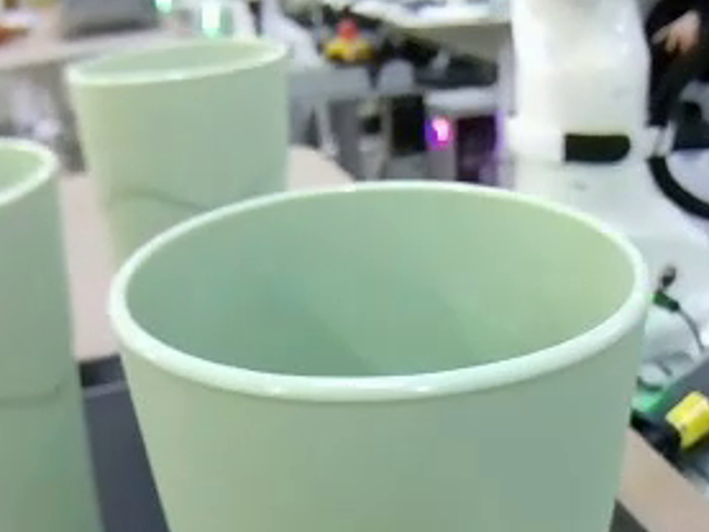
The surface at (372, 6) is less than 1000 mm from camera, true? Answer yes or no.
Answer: no
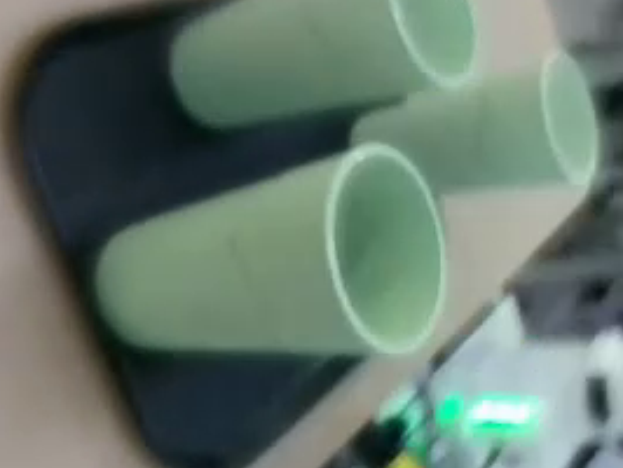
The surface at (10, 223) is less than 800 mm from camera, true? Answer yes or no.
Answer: yes
